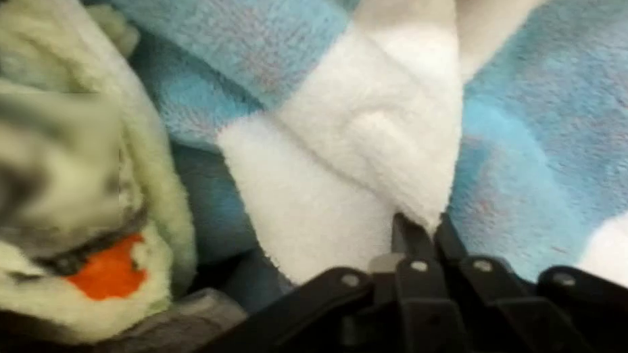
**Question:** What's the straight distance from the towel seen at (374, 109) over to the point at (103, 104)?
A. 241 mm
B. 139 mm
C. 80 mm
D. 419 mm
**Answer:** C

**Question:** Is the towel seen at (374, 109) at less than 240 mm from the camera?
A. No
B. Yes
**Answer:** B

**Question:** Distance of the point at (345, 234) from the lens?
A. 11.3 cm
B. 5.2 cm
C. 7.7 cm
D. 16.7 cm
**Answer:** D

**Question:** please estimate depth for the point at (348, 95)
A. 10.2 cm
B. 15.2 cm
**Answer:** B

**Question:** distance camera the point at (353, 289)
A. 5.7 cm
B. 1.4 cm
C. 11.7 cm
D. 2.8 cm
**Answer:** C

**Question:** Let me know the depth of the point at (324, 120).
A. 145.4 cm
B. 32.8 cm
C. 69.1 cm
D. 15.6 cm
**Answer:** D

